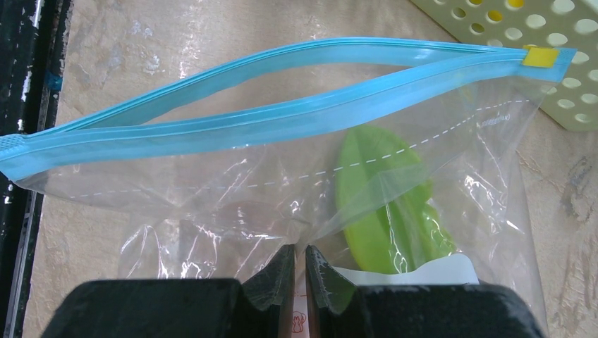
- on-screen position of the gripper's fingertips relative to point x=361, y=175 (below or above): Below.
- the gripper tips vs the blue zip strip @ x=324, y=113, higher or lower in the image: Lower.
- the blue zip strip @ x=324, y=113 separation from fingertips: 77 mm.
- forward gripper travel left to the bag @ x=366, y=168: 43 mm.
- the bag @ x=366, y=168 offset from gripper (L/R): Right: 37 mm.
